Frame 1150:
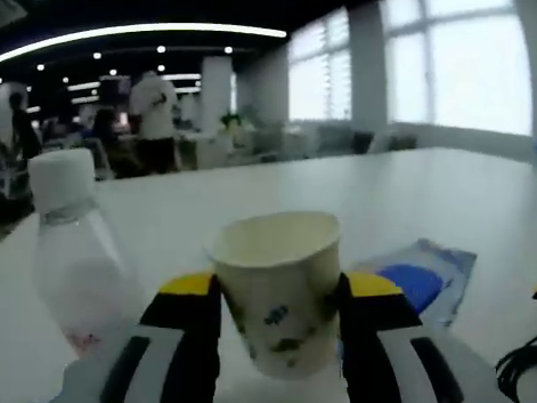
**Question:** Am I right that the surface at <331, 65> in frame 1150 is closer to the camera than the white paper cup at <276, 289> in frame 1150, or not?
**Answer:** no

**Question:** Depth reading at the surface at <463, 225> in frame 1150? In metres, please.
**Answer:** 0.34

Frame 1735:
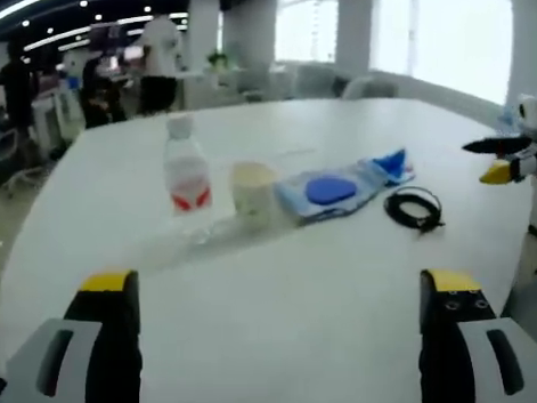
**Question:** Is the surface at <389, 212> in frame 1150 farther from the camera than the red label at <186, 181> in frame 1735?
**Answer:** yes

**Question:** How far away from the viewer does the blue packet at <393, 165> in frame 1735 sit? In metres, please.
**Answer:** 0.49

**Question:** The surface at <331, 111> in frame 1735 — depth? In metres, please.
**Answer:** 1.03

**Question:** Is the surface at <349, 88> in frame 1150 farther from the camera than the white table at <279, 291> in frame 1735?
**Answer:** yes

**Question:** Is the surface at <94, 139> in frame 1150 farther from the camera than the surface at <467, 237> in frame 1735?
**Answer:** yes

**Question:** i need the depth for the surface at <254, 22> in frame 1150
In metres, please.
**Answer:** 3.67

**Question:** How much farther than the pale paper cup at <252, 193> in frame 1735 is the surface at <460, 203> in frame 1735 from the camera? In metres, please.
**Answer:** 0.08

